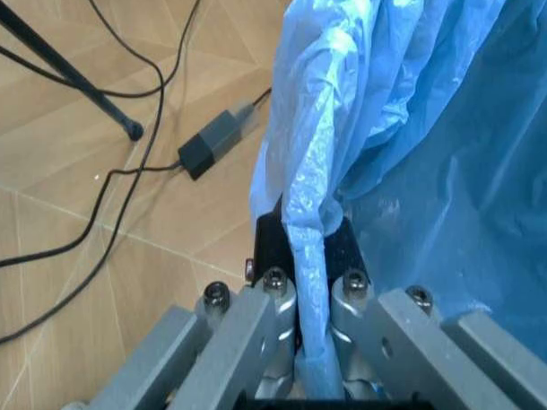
<question>is pixel (245, 107) more distant from the lens than pixel (386, 198)
Yes or no?</question>
<answer>yes</answer>
<question>Depth to pixel (423, 165), please. In cm, please. A rough figure will do. Tell me briefly.</question>
<answer>It's about 21 centimeters away.</answer>
<question>How far from the camera would you say pixel (70, 193) is (cm)? A rough figure will do. Tell me briefly.</question>
<answer>I'd estimate 58 centimeters.</answer>
<question>Which is nearer to us in this shot, pixel (525, 237) or pixel (253, 82)? Tell me briefly.</question>
<answer>Pixel (525, 237) is the nearer one.</answer>
<question>Depth to pixel (232, 42), please. In cm, please. A rough figure will do. Tell me briefly.</question>
<answer>The camera is 74 centimeters from pixel (232, 42).</answer>
